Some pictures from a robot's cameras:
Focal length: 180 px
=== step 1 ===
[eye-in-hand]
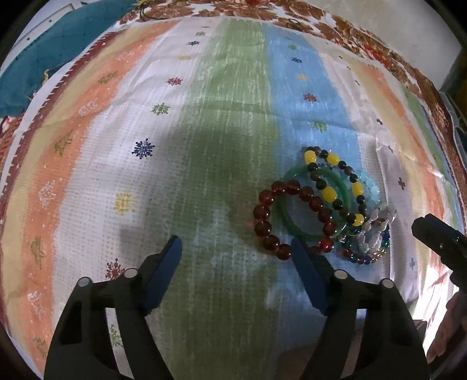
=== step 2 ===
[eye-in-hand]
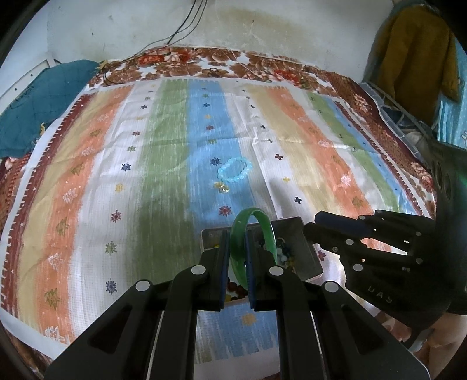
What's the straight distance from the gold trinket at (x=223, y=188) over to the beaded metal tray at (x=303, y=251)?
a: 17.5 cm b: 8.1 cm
a: 17.5 cm
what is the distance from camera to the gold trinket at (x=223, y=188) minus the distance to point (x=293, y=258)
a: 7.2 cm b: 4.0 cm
a: 7.2 cm
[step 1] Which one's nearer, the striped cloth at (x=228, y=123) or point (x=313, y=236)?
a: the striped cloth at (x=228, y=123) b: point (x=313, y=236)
b: point (x=313, y=236)
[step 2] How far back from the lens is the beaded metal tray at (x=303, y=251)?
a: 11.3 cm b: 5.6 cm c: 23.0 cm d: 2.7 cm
c: 23.0 cm
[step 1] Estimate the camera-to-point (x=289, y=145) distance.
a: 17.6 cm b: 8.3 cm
a: 17.6 cm
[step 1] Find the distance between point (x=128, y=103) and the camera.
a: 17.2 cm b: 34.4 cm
a: 17.2 cm
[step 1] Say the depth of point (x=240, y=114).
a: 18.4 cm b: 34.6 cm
a: 18.4 cm
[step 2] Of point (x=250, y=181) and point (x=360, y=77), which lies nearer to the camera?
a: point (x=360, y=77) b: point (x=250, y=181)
b: point (x=250, y=181)
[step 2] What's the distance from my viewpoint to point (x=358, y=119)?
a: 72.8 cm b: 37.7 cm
a: 72.8 cm
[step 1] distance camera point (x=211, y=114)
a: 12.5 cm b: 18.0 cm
b: 18.0 cm
